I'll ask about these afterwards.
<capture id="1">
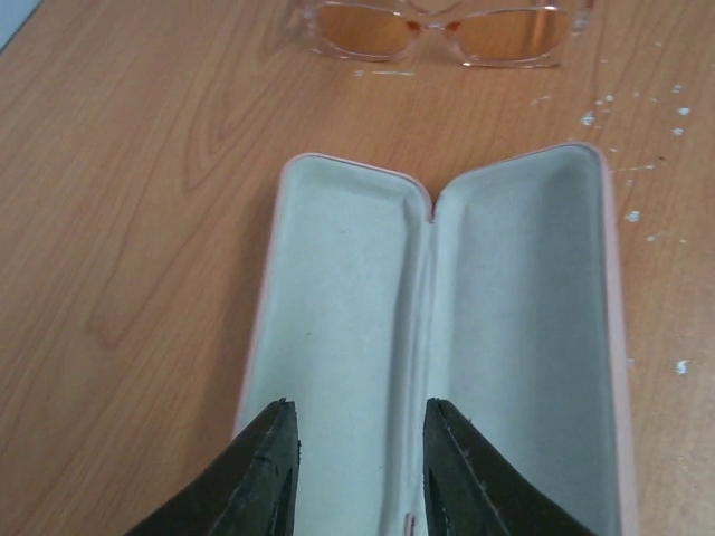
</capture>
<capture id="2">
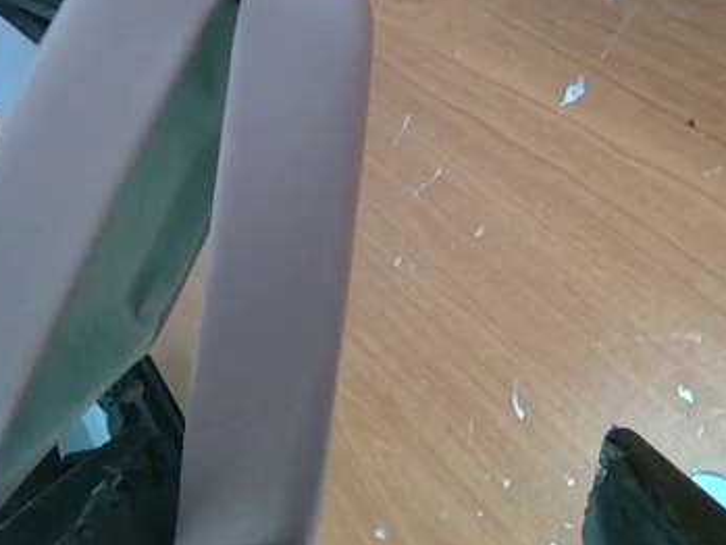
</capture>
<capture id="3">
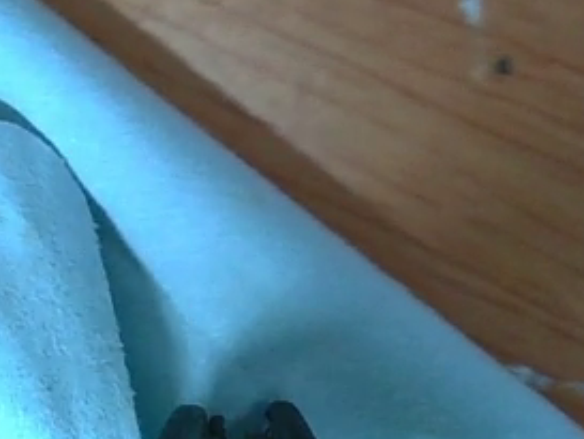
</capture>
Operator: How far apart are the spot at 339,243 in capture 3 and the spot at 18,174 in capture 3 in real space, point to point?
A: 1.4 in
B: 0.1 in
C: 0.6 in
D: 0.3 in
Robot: A: 1.4 in
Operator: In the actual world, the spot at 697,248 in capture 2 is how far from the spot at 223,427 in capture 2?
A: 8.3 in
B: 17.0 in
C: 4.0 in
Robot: A: 8.3 in
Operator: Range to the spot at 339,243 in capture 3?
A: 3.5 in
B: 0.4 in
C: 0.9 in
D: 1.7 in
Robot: A: 3.5 in
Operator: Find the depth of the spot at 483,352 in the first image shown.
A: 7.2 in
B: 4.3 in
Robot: A: 7.2 in
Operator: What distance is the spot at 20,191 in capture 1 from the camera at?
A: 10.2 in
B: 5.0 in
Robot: A: 10.2 in
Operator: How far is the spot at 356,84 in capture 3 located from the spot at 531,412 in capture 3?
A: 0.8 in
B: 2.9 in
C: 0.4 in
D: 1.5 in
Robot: D: 1.5 in
